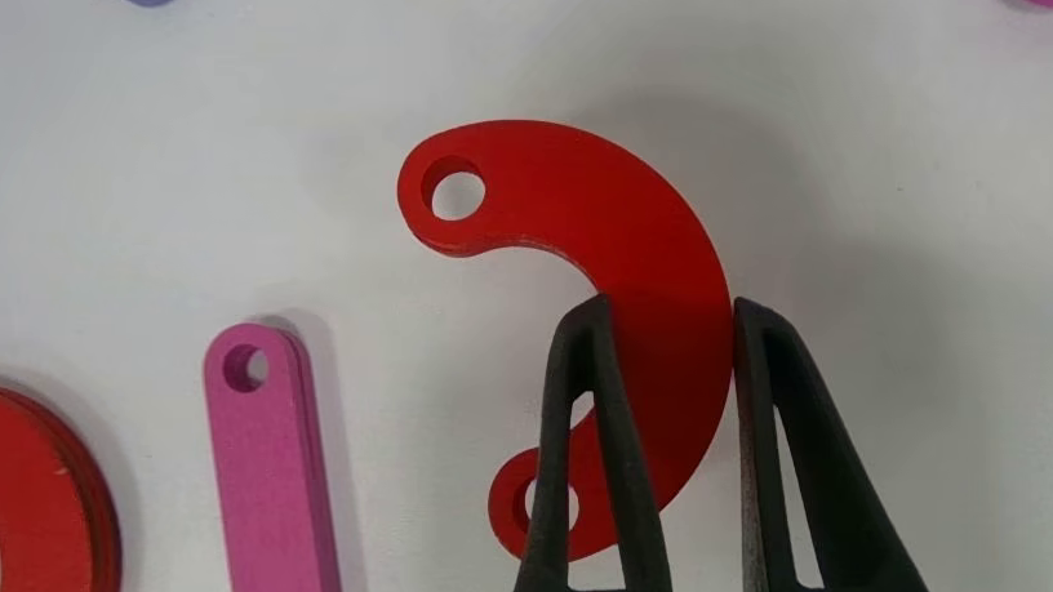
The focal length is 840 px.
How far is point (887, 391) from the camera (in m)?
0.143
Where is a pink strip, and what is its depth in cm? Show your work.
Position in the image: (262, 409)
Endpoints: (231, 577), (336, 562)
Apparent size = sqrt((336 - 231)^2 + (577 - 562)^2) = 106 px
Real size: about 2.0 cm
Depth = focal length * real size / apparent size = 840 * 2.0 / 106 = 15.8 cm
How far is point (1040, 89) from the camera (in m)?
0.142
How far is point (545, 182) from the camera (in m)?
0.126
